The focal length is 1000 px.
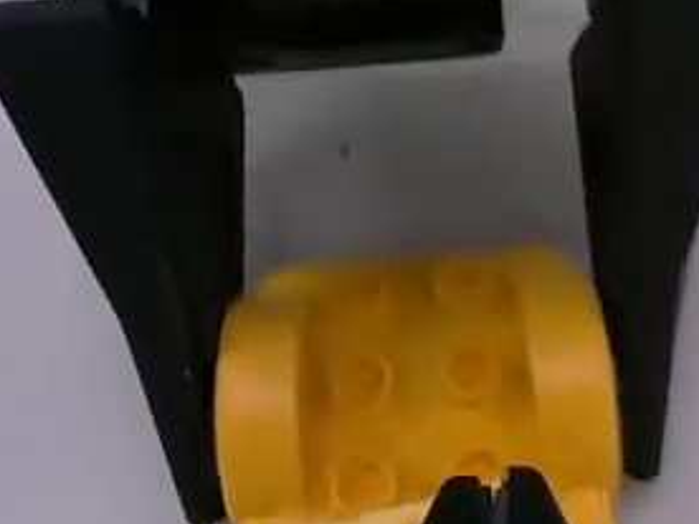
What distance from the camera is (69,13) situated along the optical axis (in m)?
0.128

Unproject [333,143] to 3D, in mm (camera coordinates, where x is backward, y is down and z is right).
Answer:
(-207, -25, -3)

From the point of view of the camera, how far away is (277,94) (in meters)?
0.217

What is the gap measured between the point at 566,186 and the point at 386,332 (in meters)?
0.060

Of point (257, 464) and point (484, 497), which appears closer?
point (484, 497)

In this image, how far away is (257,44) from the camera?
0.550 ft

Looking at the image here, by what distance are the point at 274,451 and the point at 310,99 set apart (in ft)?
0.313

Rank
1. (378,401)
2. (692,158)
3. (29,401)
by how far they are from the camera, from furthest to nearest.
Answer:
(29,401)
(378,401)
(692,158)

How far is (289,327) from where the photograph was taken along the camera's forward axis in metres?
0.145

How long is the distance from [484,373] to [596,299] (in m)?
0.020

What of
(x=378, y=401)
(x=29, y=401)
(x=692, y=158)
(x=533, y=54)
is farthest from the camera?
(x=533, y=54)

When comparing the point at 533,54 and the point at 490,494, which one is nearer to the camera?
the point at 490,494

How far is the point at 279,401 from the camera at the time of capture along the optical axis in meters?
0.140

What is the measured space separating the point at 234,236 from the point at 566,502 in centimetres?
6.8

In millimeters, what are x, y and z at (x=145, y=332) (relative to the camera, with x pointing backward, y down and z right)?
(-144, 9, -28)

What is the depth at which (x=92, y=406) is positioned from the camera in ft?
0.592

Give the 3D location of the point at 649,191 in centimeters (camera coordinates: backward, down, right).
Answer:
(-13.1, -1.0, 4.1)

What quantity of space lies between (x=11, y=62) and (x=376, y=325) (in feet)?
0.206

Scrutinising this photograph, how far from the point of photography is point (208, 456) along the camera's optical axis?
151 mm

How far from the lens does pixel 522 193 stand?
0.193 meters

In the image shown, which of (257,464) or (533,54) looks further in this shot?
(533,54)

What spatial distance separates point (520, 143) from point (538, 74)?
0.065 feet

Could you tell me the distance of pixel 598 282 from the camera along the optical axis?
0.144 metres
